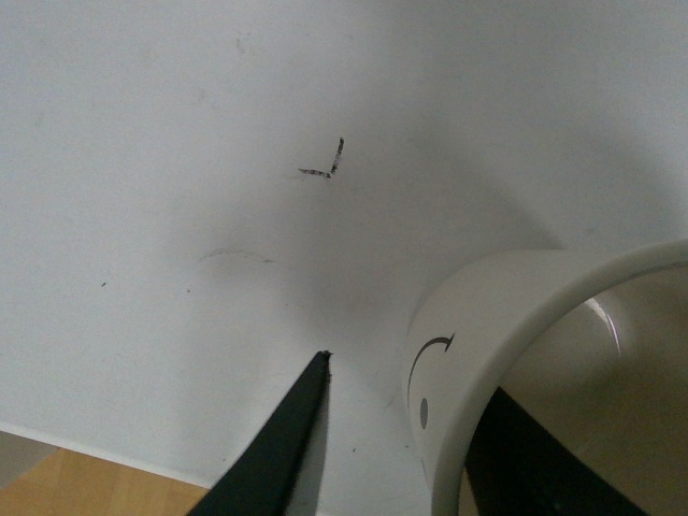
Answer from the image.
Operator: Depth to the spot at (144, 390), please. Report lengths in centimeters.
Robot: 15 centimeters.
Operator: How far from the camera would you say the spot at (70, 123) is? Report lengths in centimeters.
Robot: 15 centimeters.
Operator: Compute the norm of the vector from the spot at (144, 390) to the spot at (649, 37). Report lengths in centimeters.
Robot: 22 centimeters.
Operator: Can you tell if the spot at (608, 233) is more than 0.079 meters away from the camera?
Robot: Yes.
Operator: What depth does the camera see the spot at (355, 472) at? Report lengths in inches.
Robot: 6 inches.
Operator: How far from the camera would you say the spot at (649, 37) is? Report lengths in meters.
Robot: 0.15 meters.
